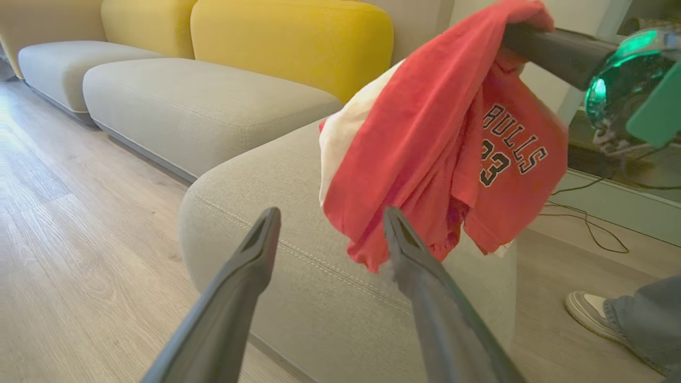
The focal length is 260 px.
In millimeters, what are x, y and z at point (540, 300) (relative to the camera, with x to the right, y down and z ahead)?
(564, 328, 701)

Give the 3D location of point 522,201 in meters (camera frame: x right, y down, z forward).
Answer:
(0.139, 0.014, 0.194)

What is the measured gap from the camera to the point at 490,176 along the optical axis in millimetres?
195

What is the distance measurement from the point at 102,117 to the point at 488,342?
1.57 m

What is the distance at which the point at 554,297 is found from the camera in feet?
2.34

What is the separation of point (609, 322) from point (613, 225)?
0.66 meters

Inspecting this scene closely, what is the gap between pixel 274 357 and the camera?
0.53m

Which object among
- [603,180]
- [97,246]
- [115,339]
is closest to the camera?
[115,339]

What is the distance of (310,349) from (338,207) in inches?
10.94

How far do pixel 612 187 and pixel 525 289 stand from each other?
2.286 feet

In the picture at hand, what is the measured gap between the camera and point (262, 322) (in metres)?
0.42

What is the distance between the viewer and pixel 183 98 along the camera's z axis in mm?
827

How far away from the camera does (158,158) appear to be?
1019mm

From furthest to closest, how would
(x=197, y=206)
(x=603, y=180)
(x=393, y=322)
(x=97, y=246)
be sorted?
(x=603, y=180)
(x=97, y=246)
(x=197, y=206)
(x=393, y=322)

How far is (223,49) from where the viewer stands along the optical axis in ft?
4.60

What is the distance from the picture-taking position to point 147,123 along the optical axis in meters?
0.92

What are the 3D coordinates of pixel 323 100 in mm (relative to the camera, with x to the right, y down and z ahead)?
(-55, -319, 1000)

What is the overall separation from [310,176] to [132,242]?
2.180 ft

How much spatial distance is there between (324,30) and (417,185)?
1102mm

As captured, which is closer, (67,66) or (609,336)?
(609,336)

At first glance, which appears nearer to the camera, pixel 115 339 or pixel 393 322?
pixel 393 322

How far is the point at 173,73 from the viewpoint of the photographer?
1074mm

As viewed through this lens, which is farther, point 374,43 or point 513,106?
point 374,43
